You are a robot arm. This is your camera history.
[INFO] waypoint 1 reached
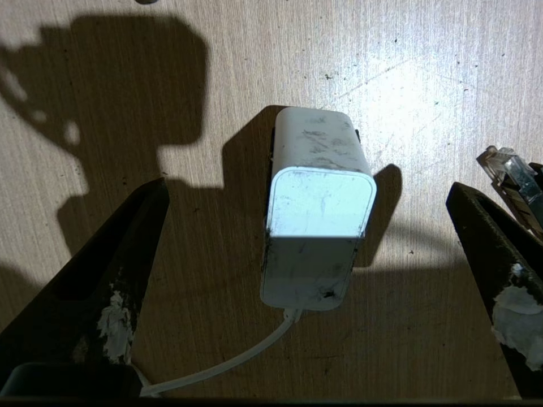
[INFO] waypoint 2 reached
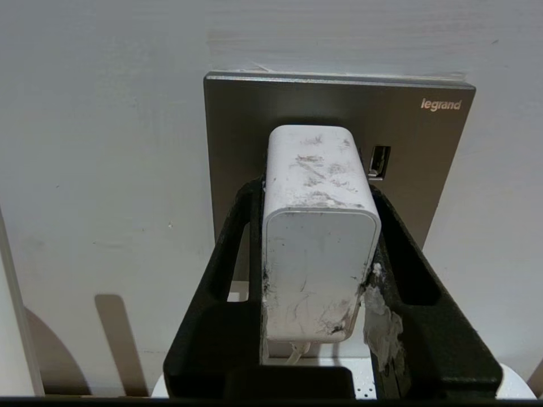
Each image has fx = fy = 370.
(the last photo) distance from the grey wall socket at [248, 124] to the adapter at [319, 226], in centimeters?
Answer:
Just about 4.7 centimetres.
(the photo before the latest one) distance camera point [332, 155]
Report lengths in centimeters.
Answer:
Point [332, 155] sits about 10.6 centimetres away.
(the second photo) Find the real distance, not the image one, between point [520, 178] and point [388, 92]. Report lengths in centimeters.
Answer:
My estimate is 7.1 centimetres.
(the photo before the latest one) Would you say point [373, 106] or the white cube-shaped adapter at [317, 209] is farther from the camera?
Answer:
Point [373, 106], I'd say.
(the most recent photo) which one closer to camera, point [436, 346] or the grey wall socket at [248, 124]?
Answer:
Point [436, 346] is nearer the lens.
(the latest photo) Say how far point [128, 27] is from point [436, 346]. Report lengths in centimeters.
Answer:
12.3 centimetres
